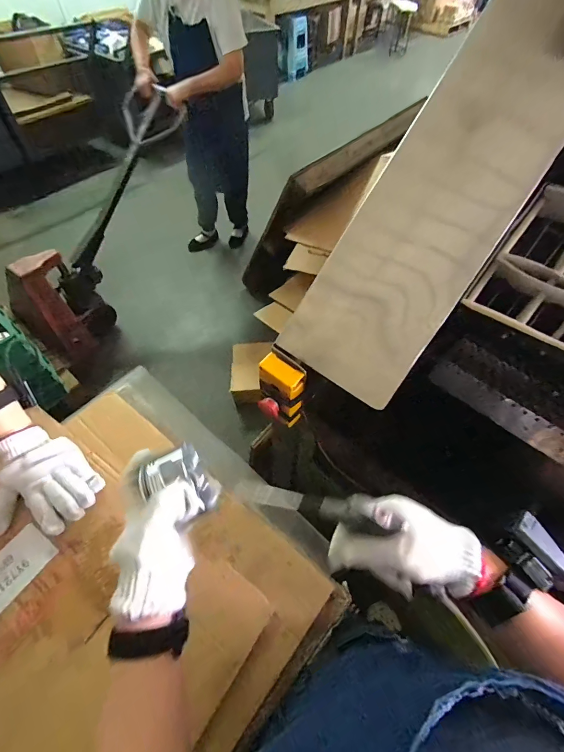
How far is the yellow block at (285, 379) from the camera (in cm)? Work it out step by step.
Edges: (259, 362), (303, 391)
True span ≈ 8.3 cm
Span in pixels = √((303 - 259)² + (391 - 362)²) = 53 px
Focal length ≈ 350 px
Distance from the camera = focal length · true span / span in pixels = 350 · 8.3 / 53 = 54.8 cm
